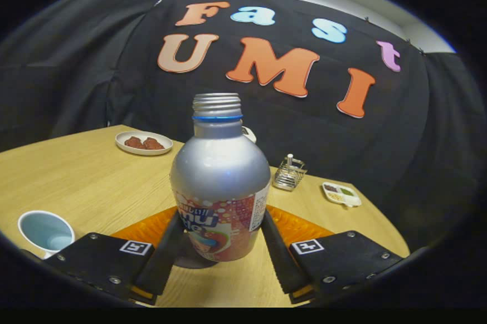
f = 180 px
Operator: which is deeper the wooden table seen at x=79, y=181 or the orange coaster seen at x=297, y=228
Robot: the wooden table
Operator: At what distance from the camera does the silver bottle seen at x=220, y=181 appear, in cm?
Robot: about 9.6 cm
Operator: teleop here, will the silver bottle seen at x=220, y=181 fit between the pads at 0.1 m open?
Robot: yes
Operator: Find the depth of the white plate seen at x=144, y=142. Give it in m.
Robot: about 0.674 m
